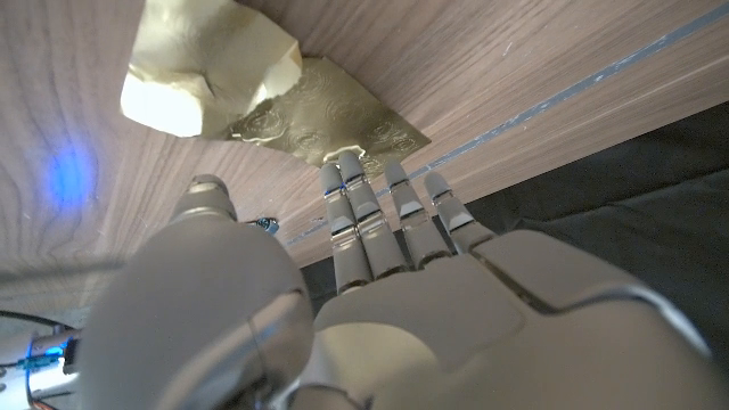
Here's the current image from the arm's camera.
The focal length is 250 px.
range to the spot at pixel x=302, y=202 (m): 0.29
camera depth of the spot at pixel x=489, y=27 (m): 0.13
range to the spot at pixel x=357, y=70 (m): 0.14
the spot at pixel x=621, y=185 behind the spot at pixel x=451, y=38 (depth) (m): 0.25
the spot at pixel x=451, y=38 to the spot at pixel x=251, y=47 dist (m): 0.10
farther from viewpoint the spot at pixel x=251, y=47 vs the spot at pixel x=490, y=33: spot at pixel x=490, y=33
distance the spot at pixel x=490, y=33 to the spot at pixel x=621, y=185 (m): 0.41
